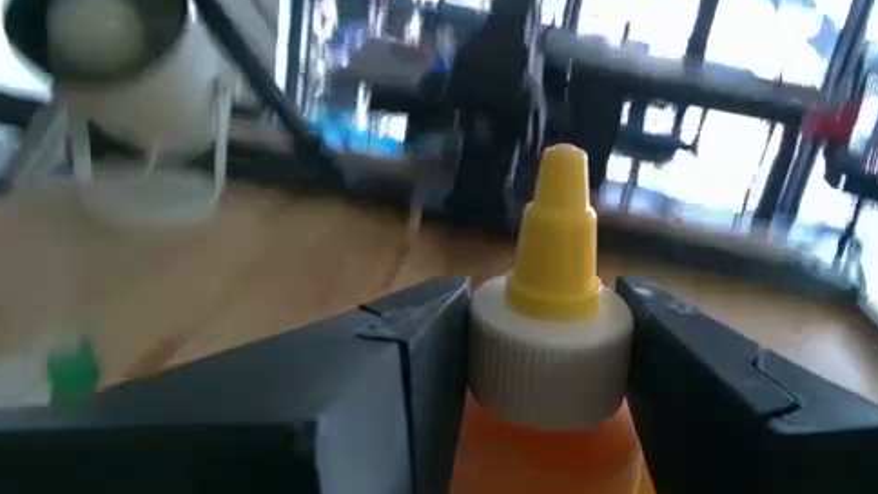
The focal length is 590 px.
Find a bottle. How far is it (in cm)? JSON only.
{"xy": [548, 462], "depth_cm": 9.0}
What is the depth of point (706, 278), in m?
0.55
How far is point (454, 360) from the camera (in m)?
0.09
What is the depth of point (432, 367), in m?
0.07
